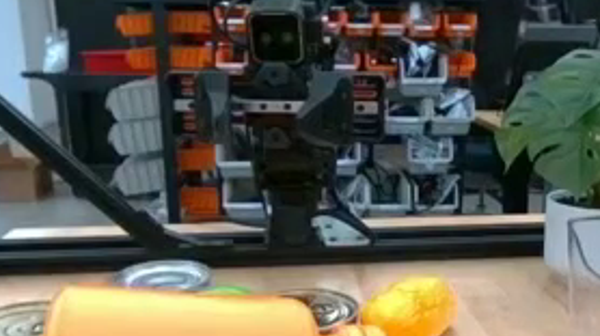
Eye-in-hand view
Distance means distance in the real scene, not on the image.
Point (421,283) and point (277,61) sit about 22.0cm from each other.
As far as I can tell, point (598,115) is 61.8cm from the camera.
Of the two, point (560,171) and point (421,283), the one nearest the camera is point (421,283).
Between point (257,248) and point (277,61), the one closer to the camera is point (277,61).
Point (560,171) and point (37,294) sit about 49.6cm from each other.
